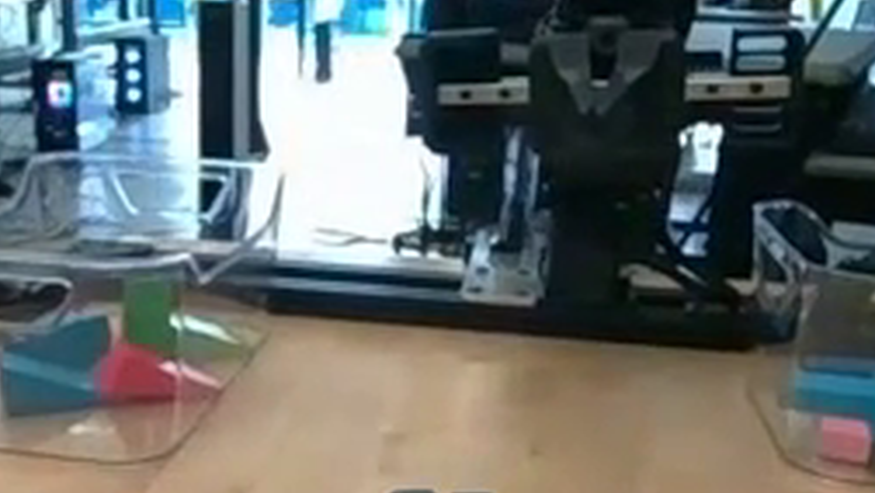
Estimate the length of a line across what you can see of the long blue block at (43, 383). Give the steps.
Real size ≈ 5.0 cm
Edge pixels: (1, 383), (95, 383)
Apparent size = 95 - 1 = 94 px
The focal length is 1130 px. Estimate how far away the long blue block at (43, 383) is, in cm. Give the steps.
Distance = focal length · real size / apparent size = 1130 · 5.0 / 94 = 60.1 cm
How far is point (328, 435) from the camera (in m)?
0.594
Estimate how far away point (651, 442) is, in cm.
59.7
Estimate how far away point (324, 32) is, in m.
4.274
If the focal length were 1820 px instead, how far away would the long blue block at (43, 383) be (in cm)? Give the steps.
Distance = focal length · real size / apparent size = 1820 · 5.0 / 94 = 96.8 cm
